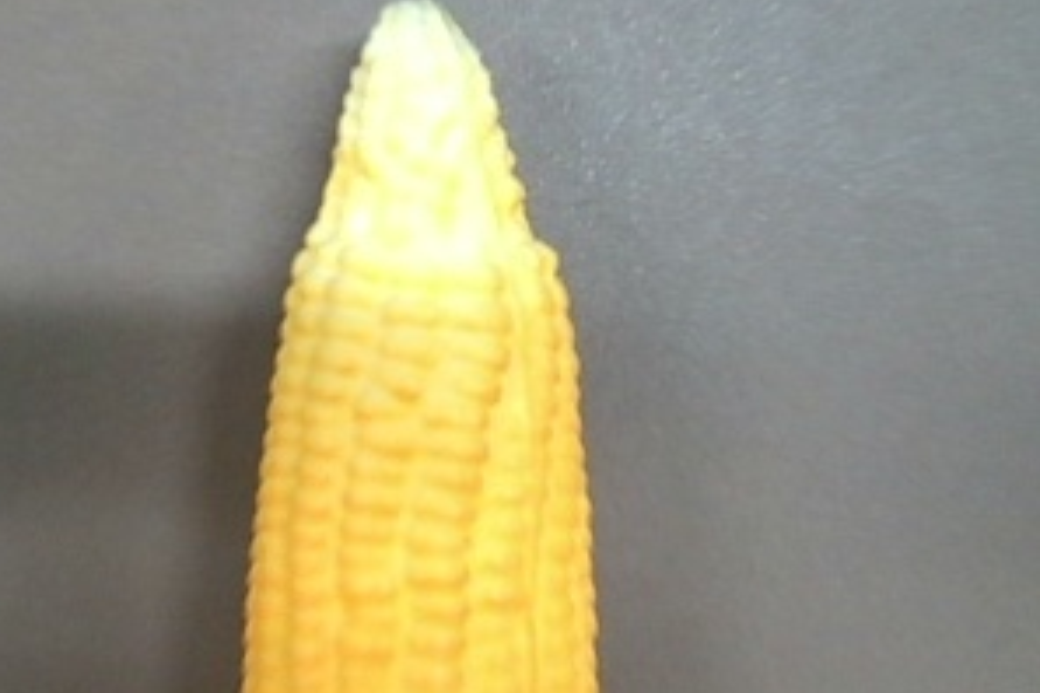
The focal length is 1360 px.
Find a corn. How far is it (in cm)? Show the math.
Position in the image: (421, 603)
Edges: (250, 609), (593, 609)
Span in the image = 593 - 250 = 343 px
Real span ≈ 4.0 cm
Distance from the camera = focal length · real span / span in the image = 1360 · 4.0 / 343 = 15.9 cm
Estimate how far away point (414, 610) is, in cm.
14.7
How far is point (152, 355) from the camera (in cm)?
19.9
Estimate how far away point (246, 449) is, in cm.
20.0
